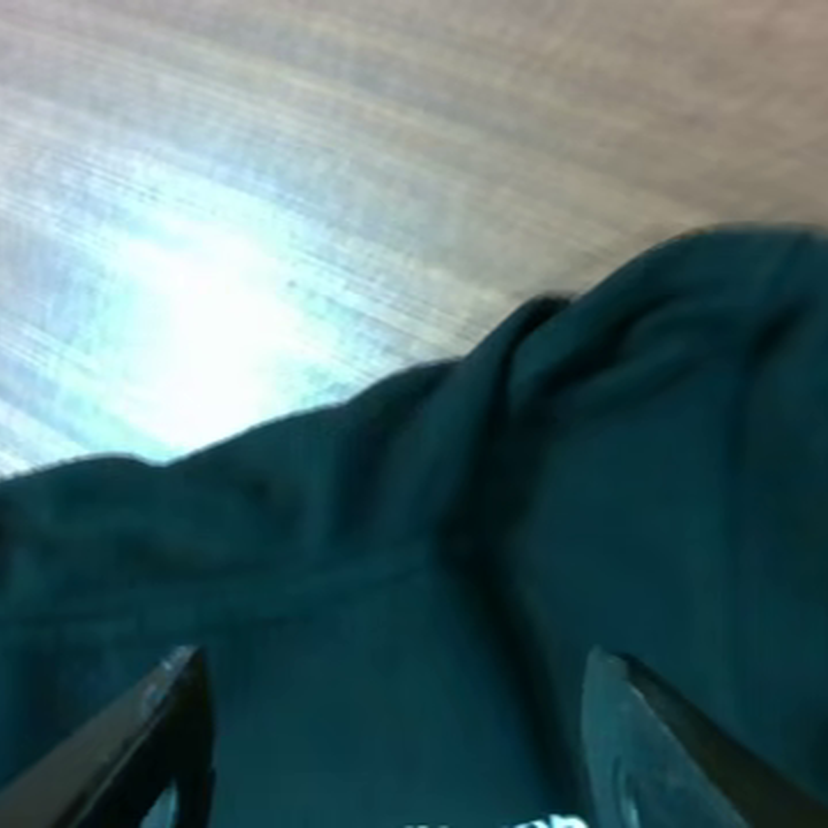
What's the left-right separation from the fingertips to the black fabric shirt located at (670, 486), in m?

0.059 metres to the right.

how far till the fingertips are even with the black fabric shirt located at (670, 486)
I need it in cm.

7.9 centimetres.

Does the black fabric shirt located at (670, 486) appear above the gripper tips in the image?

Yes.

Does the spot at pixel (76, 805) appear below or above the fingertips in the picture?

Below.

